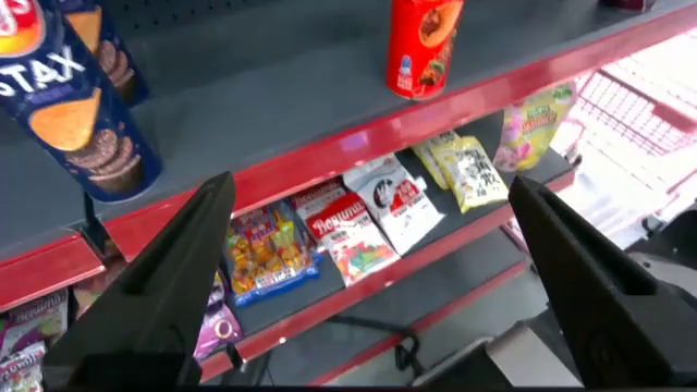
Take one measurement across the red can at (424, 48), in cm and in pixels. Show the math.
Real size ≈ 5.8 cm
Opposite edges: (390, 46), (451, 50)
Apparent size = sqrt((451 - 390)^2 + (50 - 46)^2) = 61 px
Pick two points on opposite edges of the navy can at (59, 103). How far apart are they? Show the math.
Real size ≈ 6.2 cm
Opposite edges: (26, 128), (103, 72)
Apparent size = sqrt((103 - 26)^2 + (128 - 72)^2) = 95 px
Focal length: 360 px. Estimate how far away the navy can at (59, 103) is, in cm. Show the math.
Depth = focal length * real size / apparent size = 360 * 6.2 / 95 = 23.5 cm
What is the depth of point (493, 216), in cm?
80.1
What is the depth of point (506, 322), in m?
1.135
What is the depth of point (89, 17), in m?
0.311
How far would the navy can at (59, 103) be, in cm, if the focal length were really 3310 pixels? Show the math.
Depth = focal length * real size / apparent size = 3310 * 6.2 / 95 = 216.0 cm
